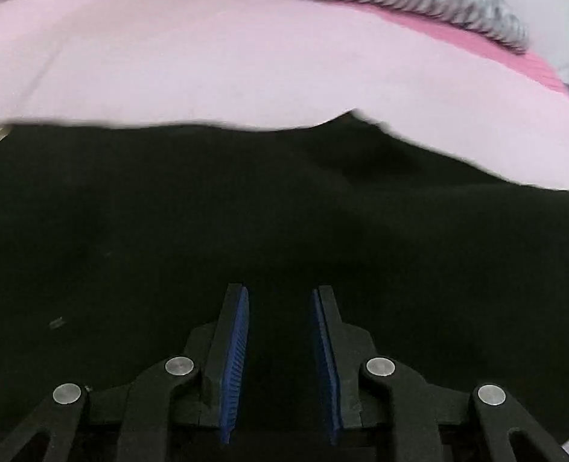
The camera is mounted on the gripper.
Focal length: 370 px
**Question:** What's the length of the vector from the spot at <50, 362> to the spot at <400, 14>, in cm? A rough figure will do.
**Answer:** That's roughly 50 centimetres.

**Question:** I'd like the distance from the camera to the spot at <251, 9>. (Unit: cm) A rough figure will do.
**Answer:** Depth: 30 centimetres.

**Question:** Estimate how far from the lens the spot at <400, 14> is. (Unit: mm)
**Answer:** That's 403 millimetres.

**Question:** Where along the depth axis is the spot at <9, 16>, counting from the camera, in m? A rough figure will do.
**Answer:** I'd say 0.21 metres.

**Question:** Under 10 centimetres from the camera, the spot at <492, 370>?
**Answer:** No.

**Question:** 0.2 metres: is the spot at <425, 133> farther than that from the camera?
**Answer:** Yes.

